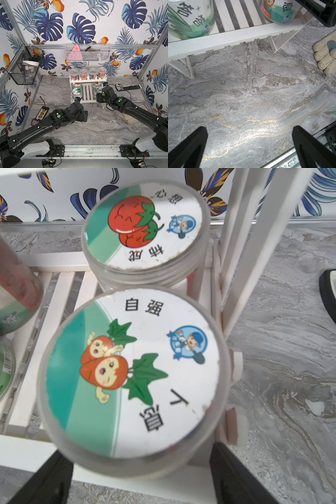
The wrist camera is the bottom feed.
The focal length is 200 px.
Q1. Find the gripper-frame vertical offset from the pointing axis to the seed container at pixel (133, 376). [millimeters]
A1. Up: 37 millimeters.

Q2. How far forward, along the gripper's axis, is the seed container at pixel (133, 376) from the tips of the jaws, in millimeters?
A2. 8 millimeters.

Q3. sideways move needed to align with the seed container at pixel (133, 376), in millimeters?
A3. Left: 5 millimeters.

